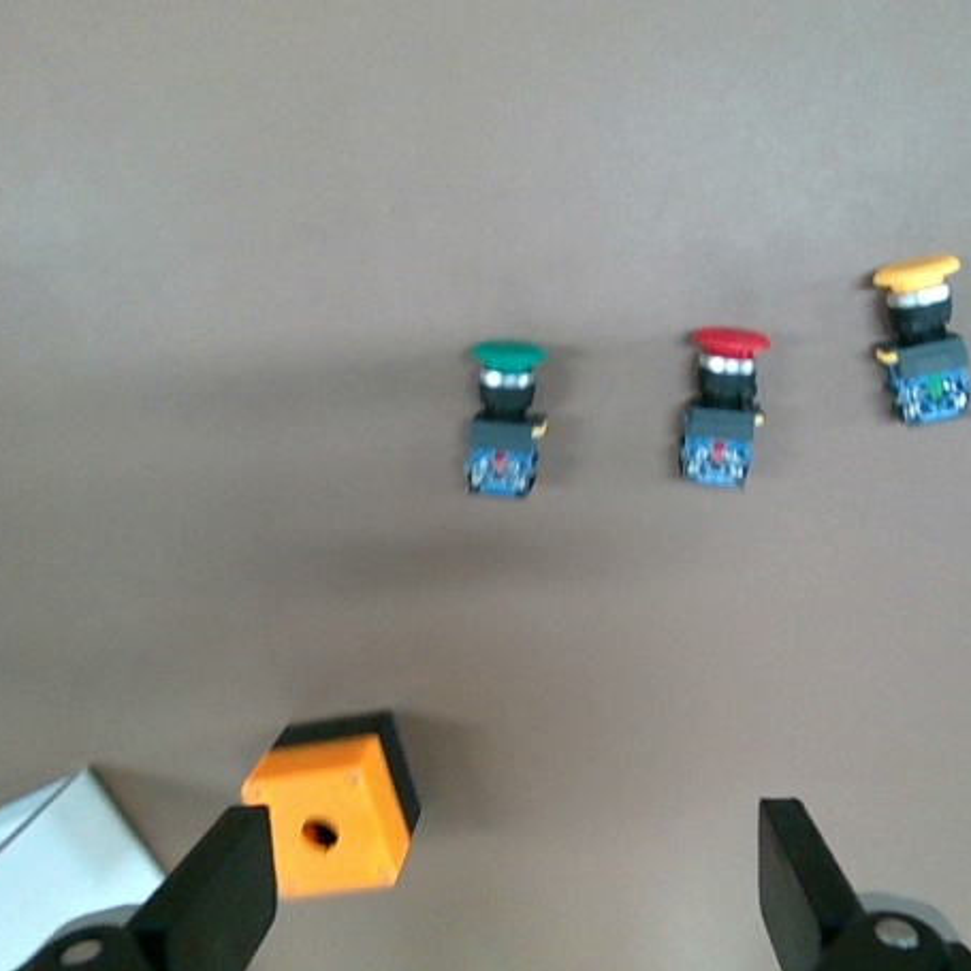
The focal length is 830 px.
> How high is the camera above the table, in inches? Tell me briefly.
It's 17.3 inches up.
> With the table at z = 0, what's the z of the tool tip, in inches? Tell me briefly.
The tips are 11.9 inches up.
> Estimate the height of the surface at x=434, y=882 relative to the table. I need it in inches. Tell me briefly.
Its height is 0.0 inches.
